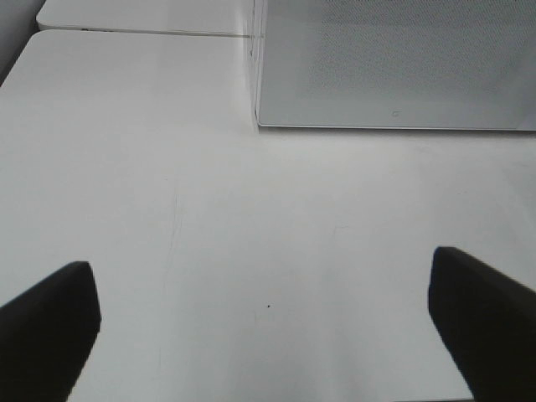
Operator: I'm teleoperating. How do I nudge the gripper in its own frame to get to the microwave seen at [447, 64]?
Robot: 0.184 metres right, 0.035 metres up, 0.322 metres forward.
